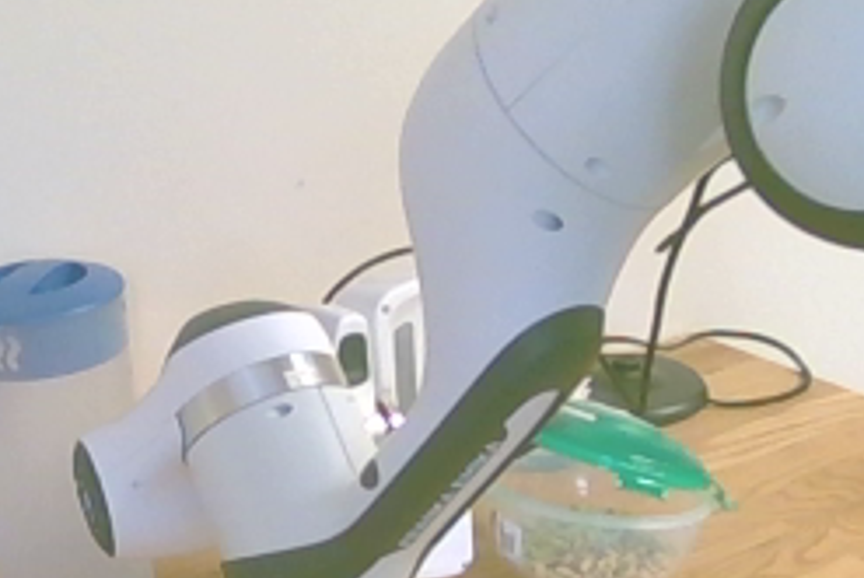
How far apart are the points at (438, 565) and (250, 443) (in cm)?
25.1
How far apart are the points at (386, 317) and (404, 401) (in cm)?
6.1
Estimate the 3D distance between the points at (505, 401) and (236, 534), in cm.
18.4
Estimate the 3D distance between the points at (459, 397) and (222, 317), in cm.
18.2
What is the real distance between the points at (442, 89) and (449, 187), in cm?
3.7
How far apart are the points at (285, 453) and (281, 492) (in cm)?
1.9
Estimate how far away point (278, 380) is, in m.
0.701
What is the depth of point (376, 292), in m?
0.837
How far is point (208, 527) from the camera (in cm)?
77.8
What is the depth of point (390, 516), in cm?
62.9
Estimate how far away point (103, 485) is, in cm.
75.4
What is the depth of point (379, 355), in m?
0.831
